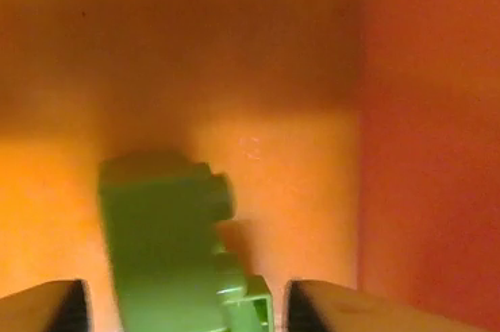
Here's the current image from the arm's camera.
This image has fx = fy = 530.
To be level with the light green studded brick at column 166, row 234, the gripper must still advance 0.5 in.
